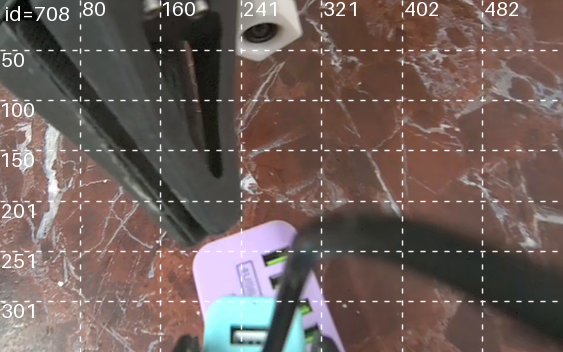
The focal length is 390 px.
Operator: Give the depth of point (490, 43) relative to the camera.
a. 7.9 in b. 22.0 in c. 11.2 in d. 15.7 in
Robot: c
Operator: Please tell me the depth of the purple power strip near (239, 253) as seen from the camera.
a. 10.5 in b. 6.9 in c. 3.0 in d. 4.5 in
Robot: b
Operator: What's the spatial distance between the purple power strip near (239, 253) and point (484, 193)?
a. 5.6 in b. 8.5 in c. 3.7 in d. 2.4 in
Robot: a
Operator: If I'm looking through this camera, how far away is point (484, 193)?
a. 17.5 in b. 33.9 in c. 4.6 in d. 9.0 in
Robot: d
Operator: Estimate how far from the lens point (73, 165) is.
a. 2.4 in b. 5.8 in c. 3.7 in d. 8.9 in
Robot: d
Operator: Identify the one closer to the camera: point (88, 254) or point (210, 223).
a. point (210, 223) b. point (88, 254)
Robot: a
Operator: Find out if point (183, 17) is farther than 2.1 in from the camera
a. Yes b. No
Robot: a
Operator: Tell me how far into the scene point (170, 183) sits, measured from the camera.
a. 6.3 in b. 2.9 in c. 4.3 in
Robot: c
